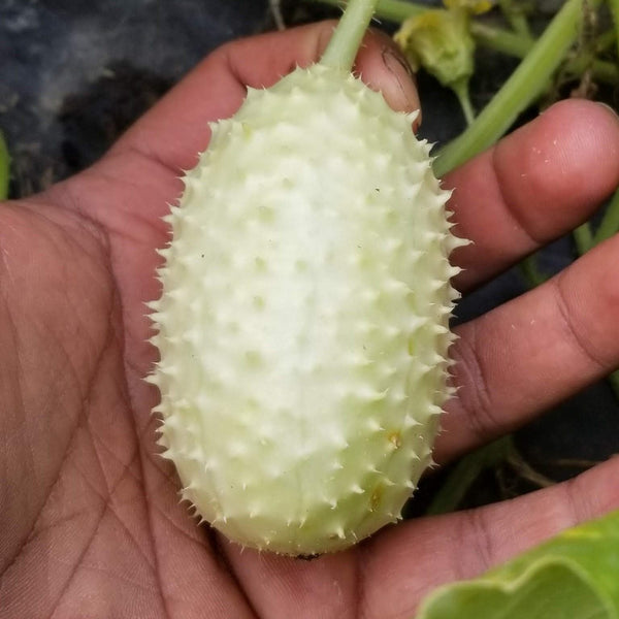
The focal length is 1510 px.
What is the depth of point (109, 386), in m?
0.297
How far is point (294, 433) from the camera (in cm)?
25.3
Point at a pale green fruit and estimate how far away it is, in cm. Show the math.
Location: (303, 316)
Opposite edges: (287, 551), (324, 68)
Apparent span = sqrt((324 - 287)**2 + (551 - 68)**2) = 484 px
Real span ~ 8.3 cm
Depth = focal length * real span / apparent span = 1510 * 8.3 / 484 = 25.9 cm
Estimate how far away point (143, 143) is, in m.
0.329
